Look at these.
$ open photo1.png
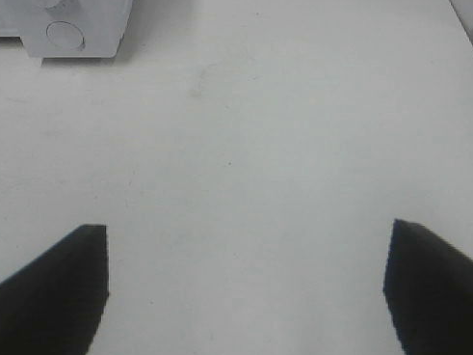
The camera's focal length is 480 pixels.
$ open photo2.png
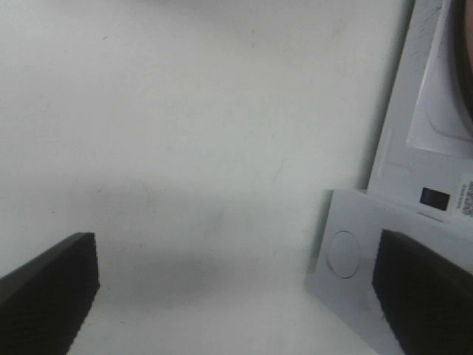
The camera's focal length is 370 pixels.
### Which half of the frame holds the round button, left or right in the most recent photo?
right

